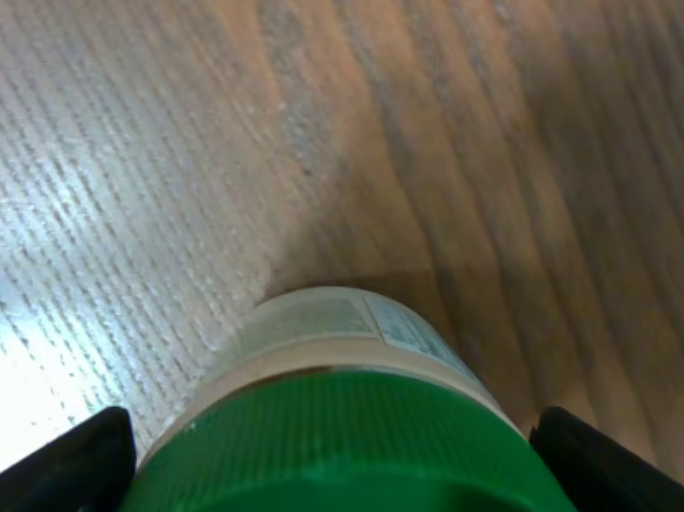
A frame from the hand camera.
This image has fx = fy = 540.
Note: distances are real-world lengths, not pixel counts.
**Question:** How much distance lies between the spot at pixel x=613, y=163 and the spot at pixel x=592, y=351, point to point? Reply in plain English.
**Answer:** Roughly 4.7 cm.

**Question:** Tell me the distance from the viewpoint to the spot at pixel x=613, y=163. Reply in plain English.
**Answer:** Estimated at 13.1 cm.

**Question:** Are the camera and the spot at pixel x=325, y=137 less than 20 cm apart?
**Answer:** yes

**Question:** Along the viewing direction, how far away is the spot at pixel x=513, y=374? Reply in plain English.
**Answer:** Estimated at 13.7 cm.

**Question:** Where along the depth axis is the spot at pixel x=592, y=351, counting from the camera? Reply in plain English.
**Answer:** It's about 13.7 cm away.

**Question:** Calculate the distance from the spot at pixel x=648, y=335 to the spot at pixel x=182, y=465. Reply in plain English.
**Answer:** About 12.1 cm, straight-line.

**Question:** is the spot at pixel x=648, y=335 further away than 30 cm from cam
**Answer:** no

